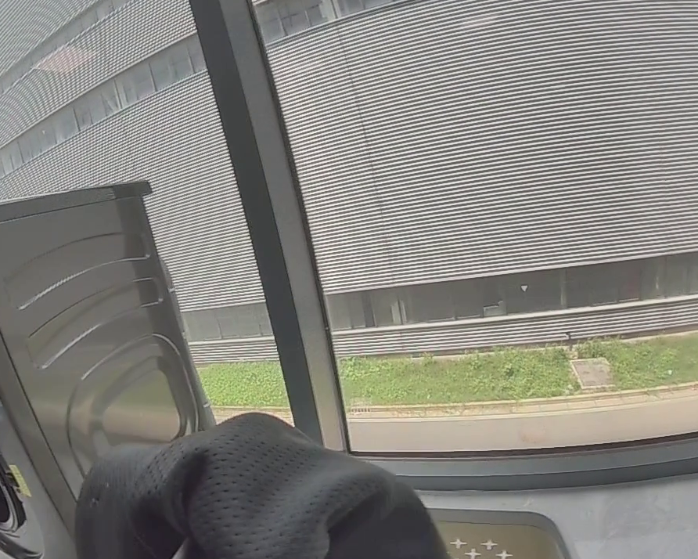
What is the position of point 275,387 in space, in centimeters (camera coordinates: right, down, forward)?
(-17.8, 27.2, 99.5)

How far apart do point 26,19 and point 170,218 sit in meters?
0.825

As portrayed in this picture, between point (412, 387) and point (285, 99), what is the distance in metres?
0.697

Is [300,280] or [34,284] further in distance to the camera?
[300,280]

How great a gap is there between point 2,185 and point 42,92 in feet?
1.256

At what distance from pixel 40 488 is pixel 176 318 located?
0.384 metres

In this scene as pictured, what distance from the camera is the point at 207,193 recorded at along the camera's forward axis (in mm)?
901

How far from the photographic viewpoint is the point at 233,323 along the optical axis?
0.977m

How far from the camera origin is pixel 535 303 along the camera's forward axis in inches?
33.23

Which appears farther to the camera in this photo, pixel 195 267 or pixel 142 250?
pixel 195 267

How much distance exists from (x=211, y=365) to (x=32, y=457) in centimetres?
66.1

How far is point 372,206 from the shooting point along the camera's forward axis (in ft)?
2.760

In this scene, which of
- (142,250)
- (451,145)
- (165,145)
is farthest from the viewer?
(165,145)

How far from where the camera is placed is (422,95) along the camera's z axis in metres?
0.755

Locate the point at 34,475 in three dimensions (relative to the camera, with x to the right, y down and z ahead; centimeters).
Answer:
(-37.5, 24.7, 36.7)

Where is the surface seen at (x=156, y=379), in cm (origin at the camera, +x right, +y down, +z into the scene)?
(-31.8, 16.9, 61.5)

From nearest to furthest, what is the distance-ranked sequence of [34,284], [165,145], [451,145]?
[34,284], [451,145], [165,145]

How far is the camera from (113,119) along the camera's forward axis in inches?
35.31

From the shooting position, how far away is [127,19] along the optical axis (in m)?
0.817

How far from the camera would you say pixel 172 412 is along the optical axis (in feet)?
2.108

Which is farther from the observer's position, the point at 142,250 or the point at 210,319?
the point at 210,319

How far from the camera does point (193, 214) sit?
92.1 cm

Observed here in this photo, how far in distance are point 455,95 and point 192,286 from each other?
73.5cm
